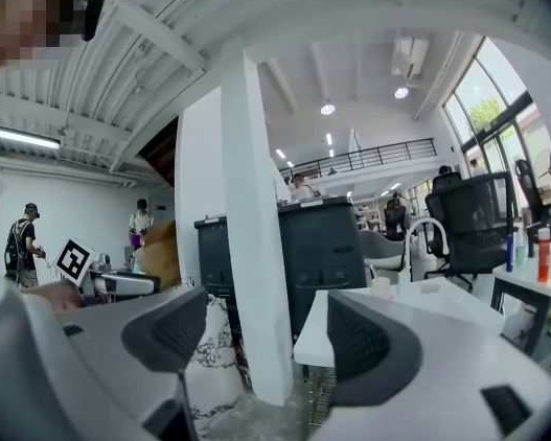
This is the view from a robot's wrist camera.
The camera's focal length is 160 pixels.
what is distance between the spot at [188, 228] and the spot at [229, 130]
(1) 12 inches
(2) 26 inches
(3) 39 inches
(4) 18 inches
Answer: 3
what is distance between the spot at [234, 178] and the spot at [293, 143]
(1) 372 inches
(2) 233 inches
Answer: 2
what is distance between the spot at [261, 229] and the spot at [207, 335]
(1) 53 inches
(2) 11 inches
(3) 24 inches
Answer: 3
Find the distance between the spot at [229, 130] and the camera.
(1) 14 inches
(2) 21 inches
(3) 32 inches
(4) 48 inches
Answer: 3
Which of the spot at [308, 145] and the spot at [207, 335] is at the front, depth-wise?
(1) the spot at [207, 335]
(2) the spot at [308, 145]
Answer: 1
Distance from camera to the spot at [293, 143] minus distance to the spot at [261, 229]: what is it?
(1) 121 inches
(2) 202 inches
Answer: 2
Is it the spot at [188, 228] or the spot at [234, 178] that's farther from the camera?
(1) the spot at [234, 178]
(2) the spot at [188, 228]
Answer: 2
